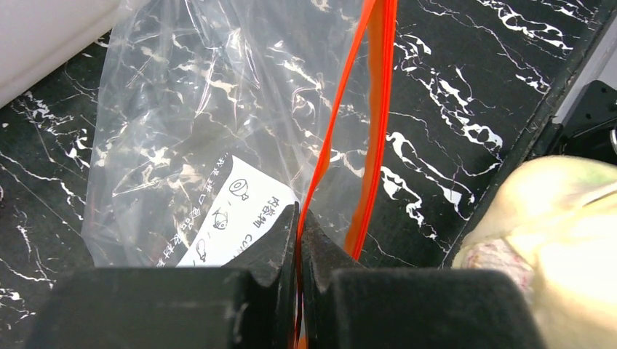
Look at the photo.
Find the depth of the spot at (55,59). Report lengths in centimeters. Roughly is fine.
30 centimeters.
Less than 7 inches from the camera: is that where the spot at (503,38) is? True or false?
False.
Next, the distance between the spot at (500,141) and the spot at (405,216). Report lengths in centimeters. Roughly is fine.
13 centimeters.
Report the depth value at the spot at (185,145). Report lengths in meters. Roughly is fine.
0.32 meters.
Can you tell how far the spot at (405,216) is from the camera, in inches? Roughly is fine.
12 inches.
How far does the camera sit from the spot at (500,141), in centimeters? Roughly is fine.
33 centimeters.
